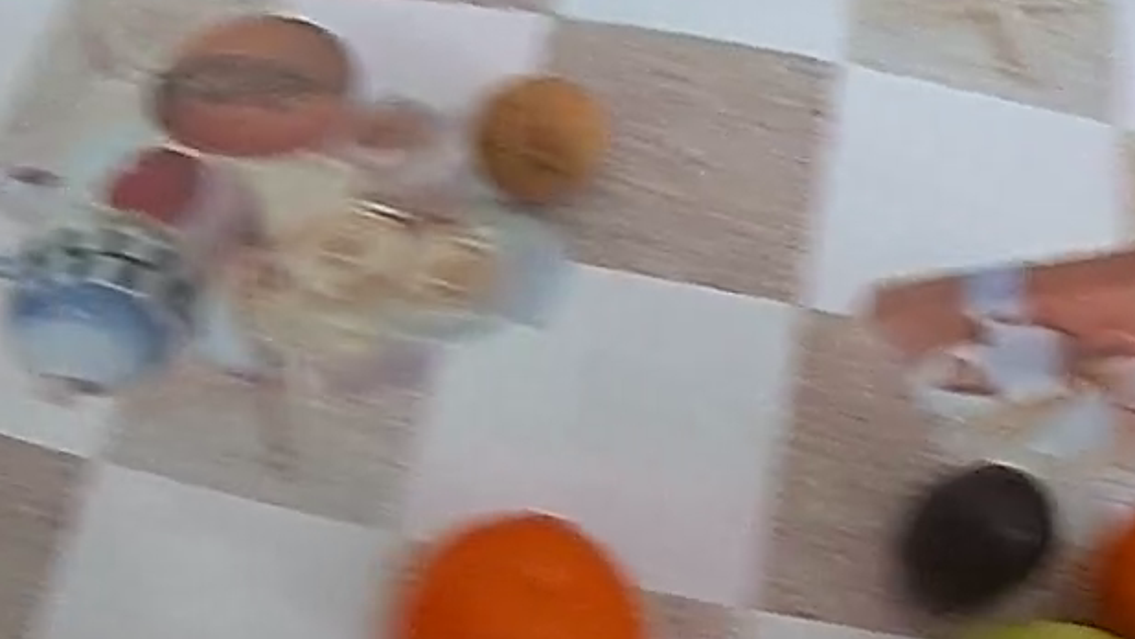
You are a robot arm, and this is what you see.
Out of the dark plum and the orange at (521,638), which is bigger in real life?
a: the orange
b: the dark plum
a: the orange
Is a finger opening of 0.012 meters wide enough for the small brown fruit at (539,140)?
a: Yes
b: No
b: No
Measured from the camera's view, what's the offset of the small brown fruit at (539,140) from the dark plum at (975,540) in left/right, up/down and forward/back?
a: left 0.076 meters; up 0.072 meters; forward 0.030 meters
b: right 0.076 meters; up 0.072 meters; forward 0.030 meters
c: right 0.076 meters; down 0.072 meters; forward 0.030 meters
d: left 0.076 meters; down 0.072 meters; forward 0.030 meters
a: left 0.076 meters; up 0.072 meters; forward 0.030 meters
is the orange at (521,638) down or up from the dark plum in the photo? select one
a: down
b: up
a: down
